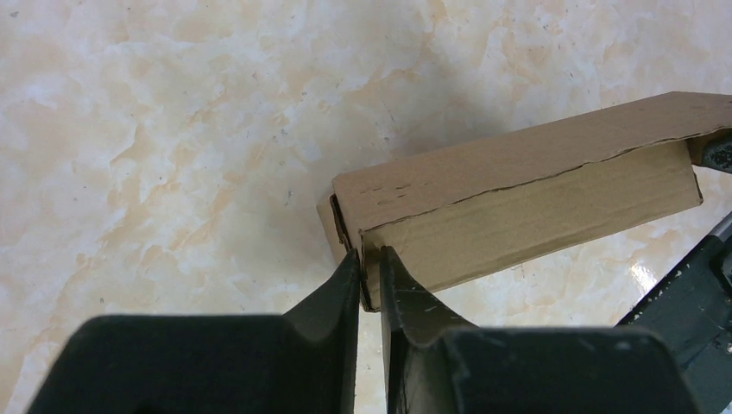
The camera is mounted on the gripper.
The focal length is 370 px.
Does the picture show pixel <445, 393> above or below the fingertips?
below
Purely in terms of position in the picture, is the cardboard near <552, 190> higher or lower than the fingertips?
higher
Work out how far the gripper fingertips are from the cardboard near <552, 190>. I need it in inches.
3.7 inches
